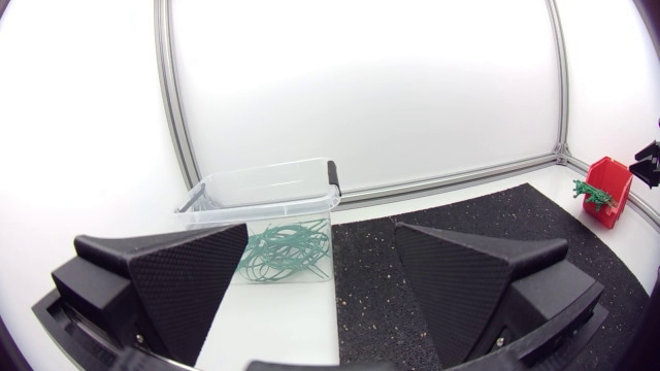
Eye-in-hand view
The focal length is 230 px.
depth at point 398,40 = 49.9 cm
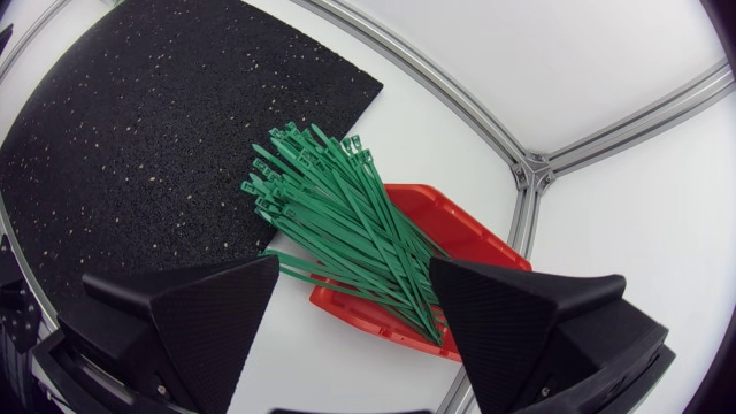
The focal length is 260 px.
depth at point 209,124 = 28.8 cm
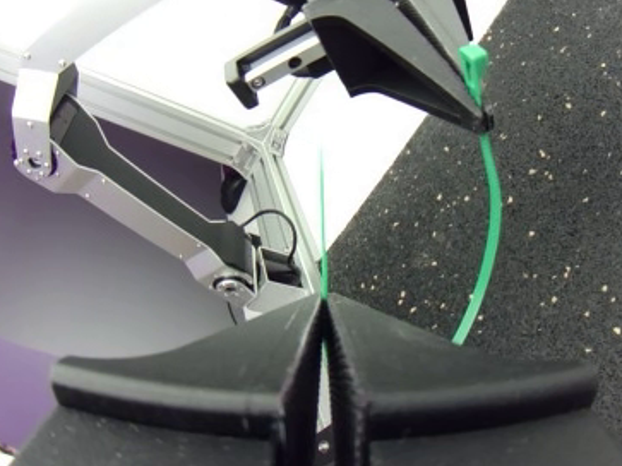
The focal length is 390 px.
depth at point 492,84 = 34.8 cm
